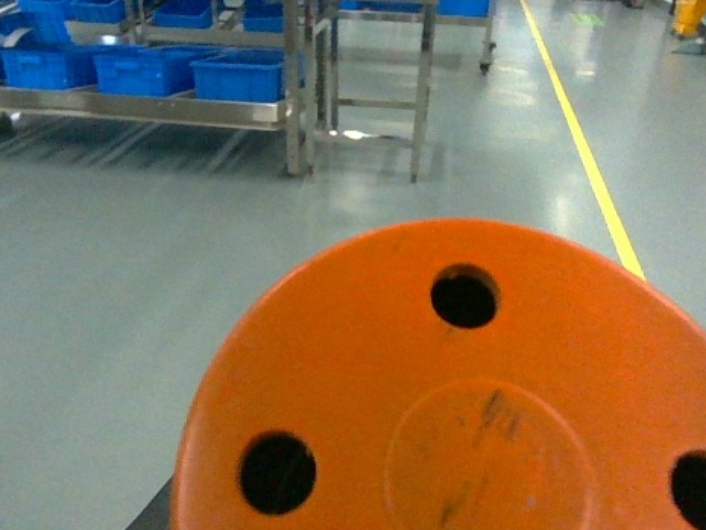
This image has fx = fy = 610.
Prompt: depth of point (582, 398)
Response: 7.4 cm

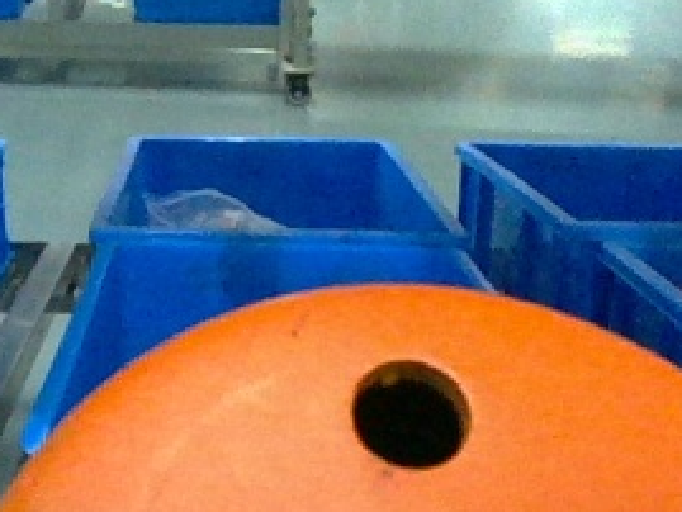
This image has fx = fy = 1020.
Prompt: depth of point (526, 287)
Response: 113.2 cm

